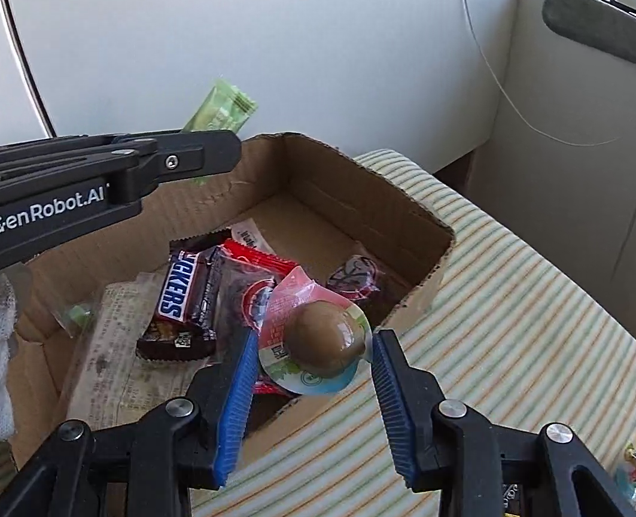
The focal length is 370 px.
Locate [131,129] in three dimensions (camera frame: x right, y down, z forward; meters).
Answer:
(-0.130, -0.089, 0.221)

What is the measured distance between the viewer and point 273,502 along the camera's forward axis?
0.512 ft

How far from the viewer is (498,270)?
0.25 metres

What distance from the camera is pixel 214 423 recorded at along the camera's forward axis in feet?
0.24

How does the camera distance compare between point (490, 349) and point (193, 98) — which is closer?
point (490, 349)

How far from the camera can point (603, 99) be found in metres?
0.37

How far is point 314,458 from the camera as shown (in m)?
0.17

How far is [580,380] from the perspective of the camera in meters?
0.18

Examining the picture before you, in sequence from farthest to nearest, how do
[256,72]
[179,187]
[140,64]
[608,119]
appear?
[608,119] → [256,72] → [179,187] → [140,64]

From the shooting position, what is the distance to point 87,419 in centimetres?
14.2

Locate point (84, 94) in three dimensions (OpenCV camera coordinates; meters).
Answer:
(-0.149, -0.103, 0.183)

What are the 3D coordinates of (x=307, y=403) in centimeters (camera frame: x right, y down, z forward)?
(-0.4, 6.2, 14.9)

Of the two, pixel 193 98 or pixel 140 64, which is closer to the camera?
pixel 140 64

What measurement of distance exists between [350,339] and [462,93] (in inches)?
18.28

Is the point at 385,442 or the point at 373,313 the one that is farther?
the point at 373,313

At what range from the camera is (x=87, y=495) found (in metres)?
0.05

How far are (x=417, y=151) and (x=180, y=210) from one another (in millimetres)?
345

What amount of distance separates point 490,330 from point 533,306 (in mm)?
42

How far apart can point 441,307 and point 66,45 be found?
0.959 feet

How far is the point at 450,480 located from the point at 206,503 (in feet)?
0.50

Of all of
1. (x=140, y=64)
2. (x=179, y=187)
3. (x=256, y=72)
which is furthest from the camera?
(x=256, y=72)

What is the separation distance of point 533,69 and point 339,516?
0.61m

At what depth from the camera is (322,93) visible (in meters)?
0.31
